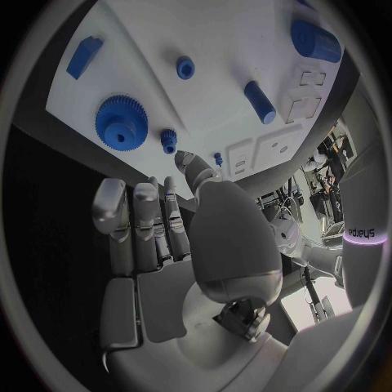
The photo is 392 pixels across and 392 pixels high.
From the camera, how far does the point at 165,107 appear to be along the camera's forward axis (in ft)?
0.339

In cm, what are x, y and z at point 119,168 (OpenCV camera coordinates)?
(-12.2, -3.7, 16.1)

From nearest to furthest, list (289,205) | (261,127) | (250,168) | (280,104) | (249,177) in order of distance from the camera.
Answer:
(280,104)
(261,127)
(250,168)
(249,177)
(289,205)

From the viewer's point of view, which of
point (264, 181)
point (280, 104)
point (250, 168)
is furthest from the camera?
point (264, 181)

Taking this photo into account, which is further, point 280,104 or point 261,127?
point 261,127

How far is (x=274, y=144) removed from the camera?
18.0 cm

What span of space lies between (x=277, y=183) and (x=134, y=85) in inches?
26.33

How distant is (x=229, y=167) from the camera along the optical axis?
0.784 ft

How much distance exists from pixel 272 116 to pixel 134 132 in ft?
0.437

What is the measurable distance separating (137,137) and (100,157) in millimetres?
76

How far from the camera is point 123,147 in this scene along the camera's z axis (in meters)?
0.110

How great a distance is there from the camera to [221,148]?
0.184m

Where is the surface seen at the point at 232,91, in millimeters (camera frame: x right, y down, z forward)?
(40, -83, 87)

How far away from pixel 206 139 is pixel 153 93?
0.095 meters

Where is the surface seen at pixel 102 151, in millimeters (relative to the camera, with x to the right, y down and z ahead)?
(-126, -50, 120)

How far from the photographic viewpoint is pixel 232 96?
9.2 centimetres

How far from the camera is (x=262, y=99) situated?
7.1 cm

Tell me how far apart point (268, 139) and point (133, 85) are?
0.220 metres

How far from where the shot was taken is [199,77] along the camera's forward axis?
0.073 m

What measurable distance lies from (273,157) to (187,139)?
0.225 meters

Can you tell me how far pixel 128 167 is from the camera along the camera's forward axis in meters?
0.166

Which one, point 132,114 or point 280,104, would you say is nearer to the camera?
point 132,114
